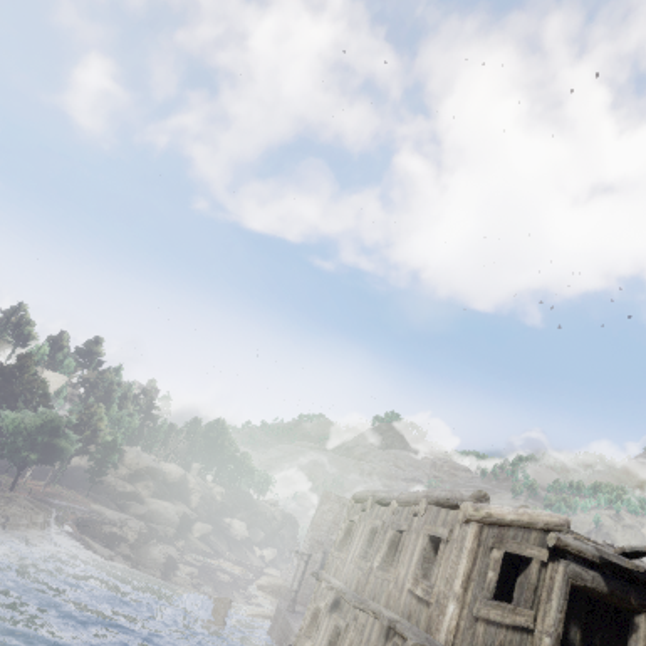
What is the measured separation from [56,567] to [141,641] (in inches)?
613

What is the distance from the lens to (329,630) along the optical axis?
599 inches

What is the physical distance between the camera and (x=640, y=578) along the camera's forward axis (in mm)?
10464

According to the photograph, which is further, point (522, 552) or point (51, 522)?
point (51, 522)

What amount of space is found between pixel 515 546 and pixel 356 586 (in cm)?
606

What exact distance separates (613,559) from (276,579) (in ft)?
189

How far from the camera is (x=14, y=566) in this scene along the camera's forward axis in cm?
4100

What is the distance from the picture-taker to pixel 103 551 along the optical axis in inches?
2311

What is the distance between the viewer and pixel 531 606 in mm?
10256

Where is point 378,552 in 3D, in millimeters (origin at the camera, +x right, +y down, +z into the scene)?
(1628, 6310, 14309)

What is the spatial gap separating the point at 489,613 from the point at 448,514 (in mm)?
2115

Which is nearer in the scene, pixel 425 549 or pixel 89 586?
pixel 425 549

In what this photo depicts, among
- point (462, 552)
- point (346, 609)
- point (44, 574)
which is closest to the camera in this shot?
point (462, 552)

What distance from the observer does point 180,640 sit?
35938 mm

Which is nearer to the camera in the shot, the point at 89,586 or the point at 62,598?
the point at 62,598

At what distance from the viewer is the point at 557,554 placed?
34.8ft

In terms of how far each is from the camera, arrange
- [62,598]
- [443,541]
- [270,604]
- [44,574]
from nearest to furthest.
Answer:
[443,541]
[62,598]
[44,574]
[270,604]

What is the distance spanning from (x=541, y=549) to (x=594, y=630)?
410 centimetres

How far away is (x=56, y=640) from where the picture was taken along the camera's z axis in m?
29.5

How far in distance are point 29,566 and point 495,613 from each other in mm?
42818

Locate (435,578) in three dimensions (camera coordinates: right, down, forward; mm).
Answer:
(2386, 5277, 10626)

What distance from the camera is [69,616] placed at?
34.1m

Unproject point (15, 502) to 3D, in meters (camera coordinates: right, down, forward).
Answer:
(-30.80, 18.85, 59.69)
